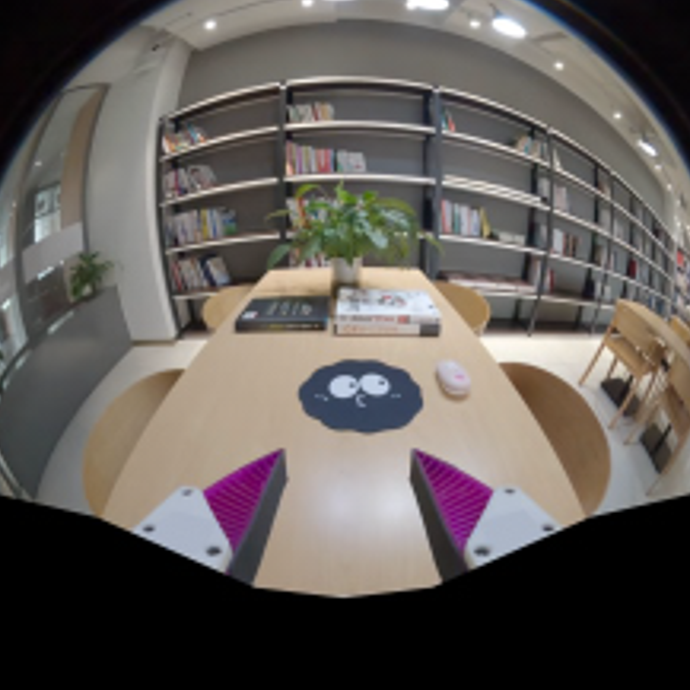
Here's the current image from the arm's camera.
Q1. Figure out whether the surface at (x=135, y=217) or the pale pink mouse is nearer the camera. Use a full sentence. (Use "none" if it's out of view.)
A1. Checking the pale pink mouse against the surface at (x=135, y=217), the one with less depth is the pale pink mouse.

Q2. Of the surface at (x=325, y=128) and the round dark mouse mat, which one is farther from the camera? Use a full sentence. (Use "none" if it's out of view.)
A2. Between the round dark mouse mat and the surface at (x=325, y=128), the greater distance from the camera belongs to the surface at (x=325, y=128).

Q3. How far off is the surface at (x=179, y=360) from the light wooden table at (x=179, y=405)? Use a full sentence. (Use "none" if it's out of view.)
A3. The real-world distance between the light wooden table at (x=179, y=405) and the surface at (x=179, y=360) is approximately 1.89m.

